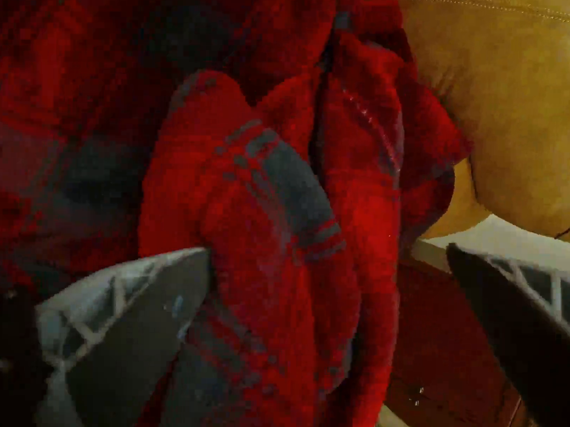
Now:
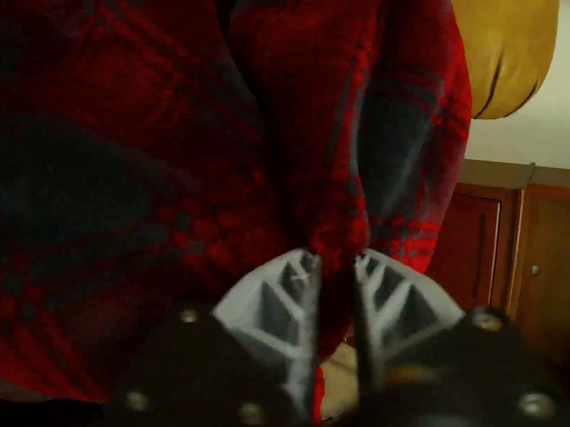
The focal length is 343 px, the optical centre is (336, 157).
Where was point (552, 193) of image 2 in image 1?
out of view
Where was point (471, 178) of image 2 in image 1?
hidden
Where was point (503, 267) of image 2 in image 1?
hidden
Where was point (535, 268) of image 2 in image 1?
hidden
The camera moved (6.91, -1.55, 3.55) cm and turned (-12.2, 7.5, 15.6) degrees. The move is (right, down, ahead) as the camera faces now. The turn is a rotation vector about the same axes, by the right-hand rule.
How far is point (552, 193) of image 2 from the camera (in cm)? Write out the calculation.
Match in image 1: out of view, so can't triangulate
Estimated depth ≈ 103.4 cm
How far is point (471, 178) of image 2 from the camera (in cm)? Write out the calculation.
Match in image 1: hidden, so can't triangulate
Estimated depth ≈ 117.2 cm
